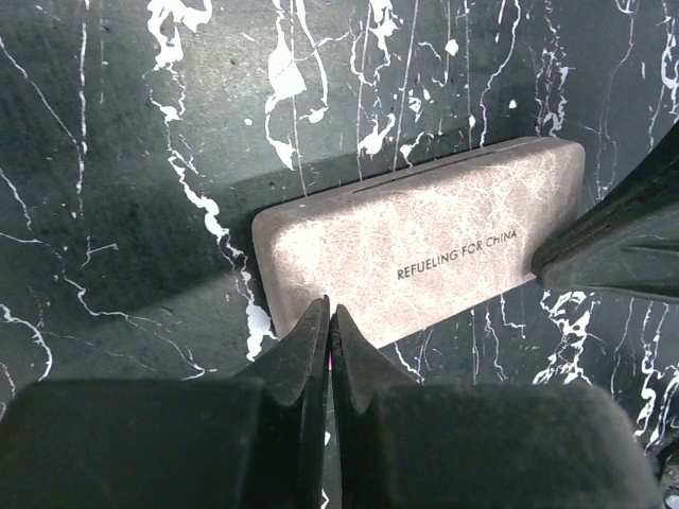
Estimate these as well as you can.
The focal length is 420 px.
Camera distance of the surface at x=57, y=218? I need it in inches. 5.7
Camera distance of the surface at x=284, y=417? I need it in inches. 1.7
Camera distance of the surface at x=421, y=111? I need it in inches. 7.5
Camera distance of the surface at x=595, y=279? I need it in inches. 7.5
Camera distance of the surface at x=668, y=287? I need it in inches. 7.3
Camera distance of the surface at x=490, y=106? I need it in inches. 8.1
